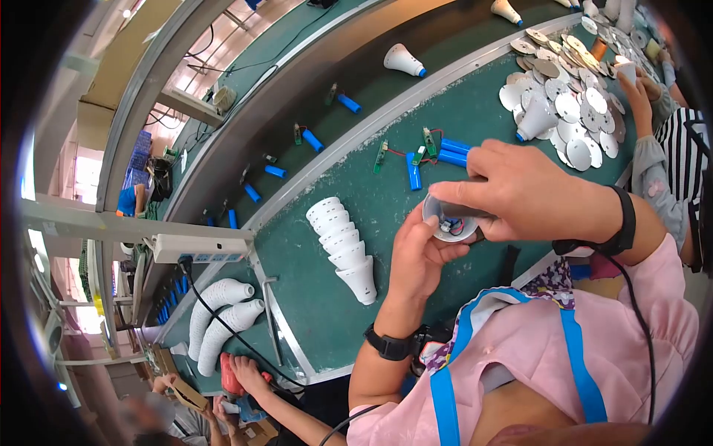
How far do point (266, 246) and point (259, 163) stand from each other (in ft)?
0.695

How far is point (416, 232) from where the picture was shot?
22.3cm

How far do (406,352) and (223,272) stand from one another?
1.817 feet

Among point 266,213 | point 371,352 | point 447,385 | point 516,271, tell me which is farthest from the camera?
point 266,213

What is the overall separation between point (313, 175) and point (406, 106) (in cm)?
23.8

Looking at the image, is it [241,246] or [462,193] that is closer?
[462,193]

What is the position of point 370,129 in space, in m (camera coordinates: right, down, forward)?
(0.003, -0.185, 0.427)

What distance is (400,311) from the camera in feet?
0.808

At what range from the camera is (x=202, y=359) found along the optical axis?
50.2 centimetres

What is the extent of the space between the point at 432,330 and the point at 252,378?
0.481 m

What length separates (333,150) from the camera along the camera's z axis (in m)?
0.452

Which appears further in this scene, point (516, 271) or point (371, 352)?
point (516, 271)

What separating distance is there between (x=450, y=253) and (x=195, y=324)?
76.3 centimetres

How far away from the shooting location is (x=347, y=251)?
351 millimetres

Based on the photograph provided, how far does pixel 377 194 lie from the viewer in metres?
0.409

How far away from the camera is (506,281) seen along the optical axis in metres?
0.312

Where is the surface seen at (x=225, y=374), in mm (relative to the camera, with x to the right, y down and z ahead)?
(-411, 433, 447)

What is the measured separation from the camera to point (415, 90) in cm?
40.0

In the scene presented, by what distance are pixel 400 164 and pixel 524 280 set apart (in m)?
0.297

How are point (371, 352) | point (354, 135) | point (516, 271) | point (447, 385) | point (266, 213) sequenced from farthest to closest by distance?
point (266, 213) → point (354, 135) → point (516, 271) → point (371, 352) → point (447, 385)

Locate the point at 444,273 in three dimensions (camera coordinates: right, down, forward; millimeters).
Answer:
(123, 83, 357)

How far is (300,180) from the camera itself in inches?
18.64
